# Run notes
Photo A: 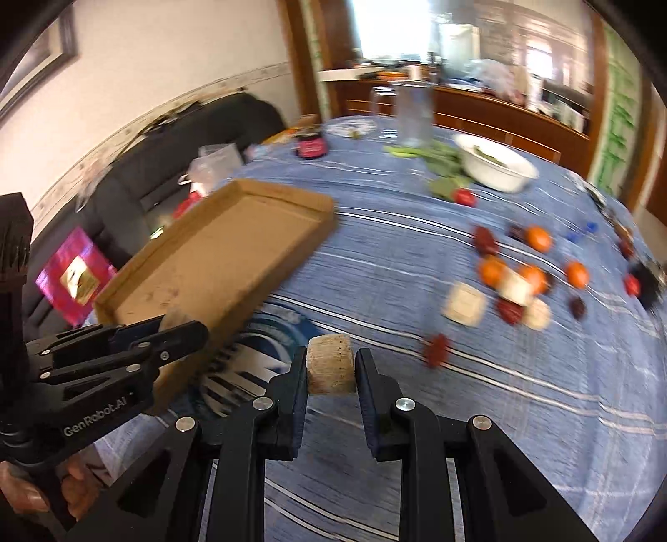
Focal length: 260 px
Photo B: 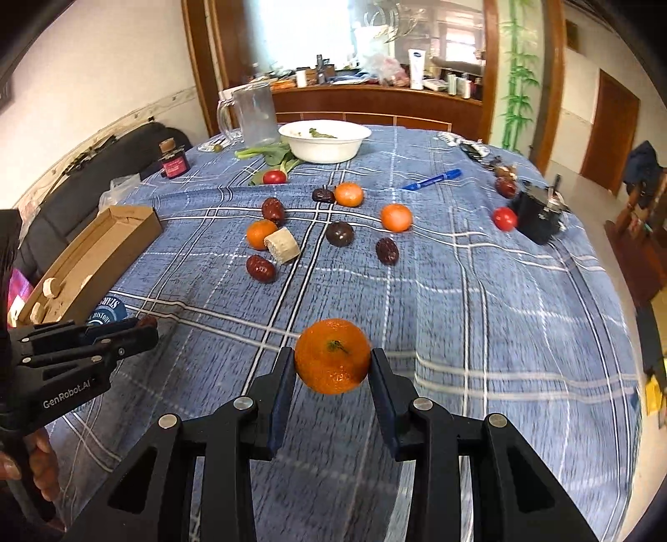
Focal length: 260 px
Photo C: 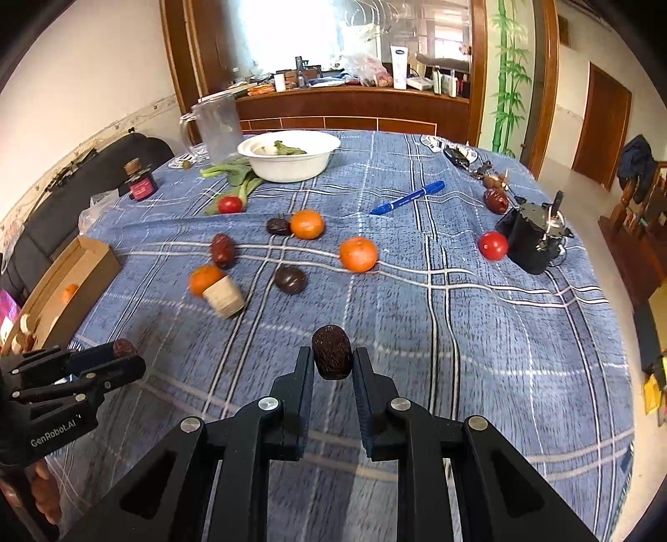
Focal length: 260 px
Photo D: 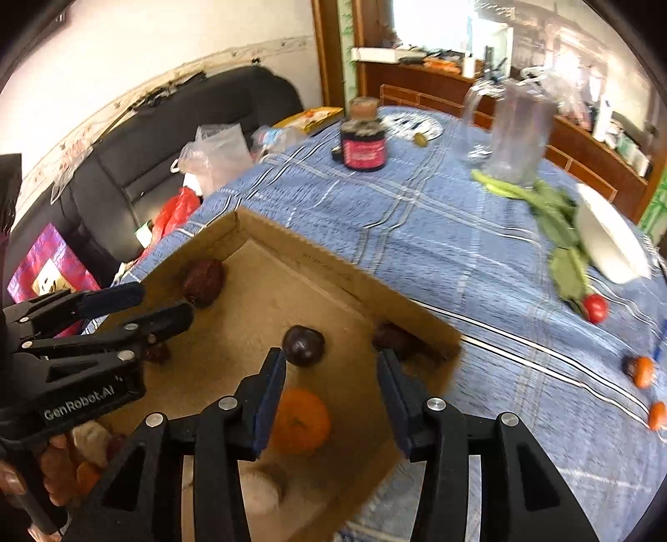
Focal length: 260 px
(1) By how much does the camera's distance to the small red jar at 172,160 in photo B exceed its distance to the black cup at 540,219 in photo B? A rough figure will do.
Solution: The depth of the small red jar at 172,160 in photo B exceeds that of the black cup at 540,219 in photo B by 22 cm.
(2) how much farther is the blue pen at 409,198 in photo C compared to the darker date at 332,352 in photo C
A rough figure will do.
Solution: Relative to the darker date at 332,352 in photo C, the blue pen at 409,198 in photo C is further back by 18 cm.
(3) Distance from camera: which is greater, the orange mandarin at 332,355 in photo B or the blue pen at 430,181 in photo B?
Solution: Of the orange mandarin at 332,355 in photo B and the blue pen at 430,181 in photo B, the one sitting further away is the blue pen.
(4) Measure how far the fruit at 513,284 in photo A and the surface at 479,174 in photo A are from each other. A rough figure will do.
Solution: A string stretched from the fruit at 513,284 in photo A to the surface at 479,174 in photo A would measure 23 cm.
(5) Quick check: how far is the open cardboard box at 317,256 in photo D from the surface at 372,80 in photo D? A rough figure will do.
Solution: The Euclidean distance from the open cardboard box at 317,256 in photo D to the surface at 372,80 in photo D measures 109 cm.
